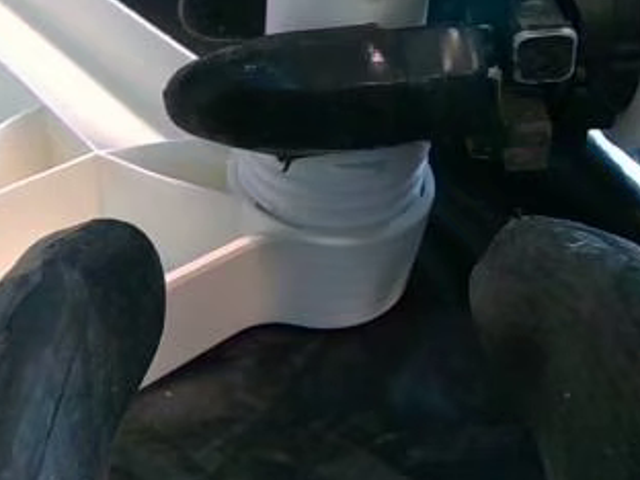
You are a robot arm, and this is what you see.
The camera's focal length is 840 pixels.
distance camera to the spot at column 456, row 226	22.6 centimetres
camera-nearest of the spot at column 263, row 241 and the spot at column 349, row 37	the spot at column 349, row 37
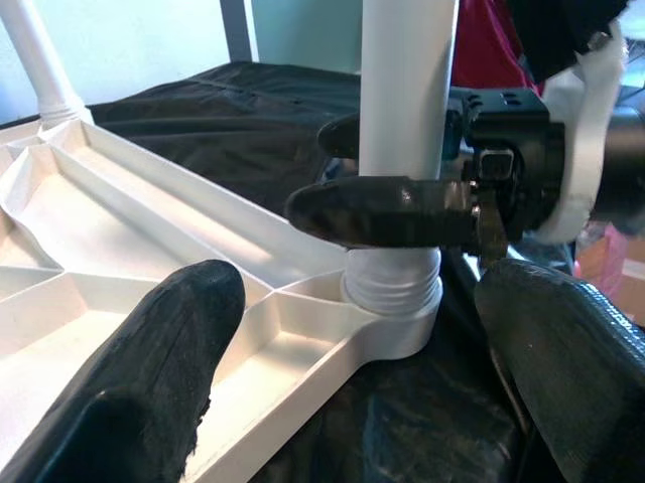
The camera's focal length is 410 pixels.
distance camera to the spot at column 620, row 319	6.6 centimetres
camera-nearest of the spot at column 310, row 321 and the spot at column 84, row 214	the spot at column 310, row 321
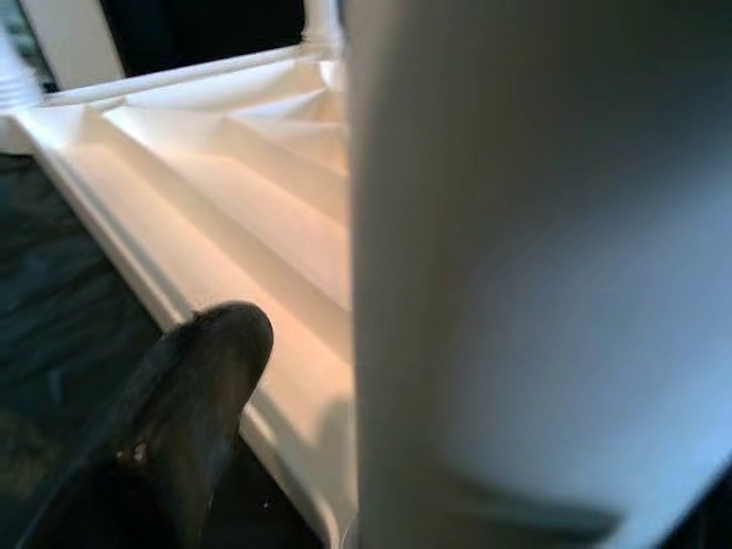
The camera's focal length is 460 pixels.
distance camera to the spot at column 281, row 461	11.8 centimetres
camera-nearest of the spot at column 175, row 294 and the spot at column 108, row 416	the spot at column 108, row 416
